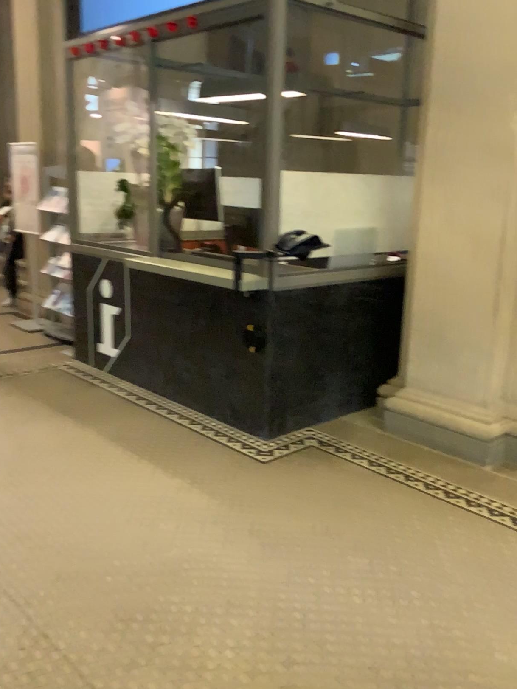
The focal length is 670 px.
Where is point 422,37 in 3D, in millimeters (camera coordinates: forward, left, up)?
(3797, -928, 1745)

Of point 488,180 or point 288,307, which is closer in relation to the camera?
point 488,180

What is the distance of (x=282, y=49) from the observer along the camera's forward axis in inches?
141

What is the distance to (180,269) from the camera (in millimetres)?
4131

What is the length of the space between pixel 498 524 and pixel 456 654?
97cm

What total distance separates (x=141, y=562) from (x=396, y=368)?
254 cm

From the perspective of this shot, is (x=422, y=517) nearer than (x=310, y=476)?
Yes

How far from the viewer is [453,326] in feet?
12.7

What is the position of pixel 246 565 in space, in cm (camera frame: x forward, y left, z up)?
(273, 5, -89)

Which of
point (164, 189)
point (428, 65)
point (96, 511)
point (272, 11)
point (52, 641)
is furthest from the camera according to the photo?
point (164, 189)

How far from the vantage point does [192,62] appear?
451cm

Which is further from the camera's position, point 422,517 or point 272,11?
point 272,11

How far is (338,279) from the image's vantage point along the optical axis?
4227 millimetres

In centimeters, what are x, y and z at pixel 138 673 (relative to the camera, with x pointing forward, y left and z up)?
(213, 37, -103)

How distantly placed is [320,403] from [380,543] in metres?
1.52

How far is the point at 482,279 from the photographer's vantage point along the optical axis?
12.1 feet

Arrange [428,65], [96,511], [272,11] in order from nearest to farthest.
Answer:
[96,511]
[272,11]
[428,65]

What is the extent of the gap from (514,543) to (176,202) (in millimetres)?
3202

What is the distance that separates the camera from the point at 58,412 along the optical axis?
441 centimetres

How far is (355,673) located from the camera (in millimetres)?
2145

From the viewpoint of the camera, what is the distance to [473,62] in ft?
11.6

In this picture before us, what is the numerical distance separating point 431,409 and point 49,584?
234 cm

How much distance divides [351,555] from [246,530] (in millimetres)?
484
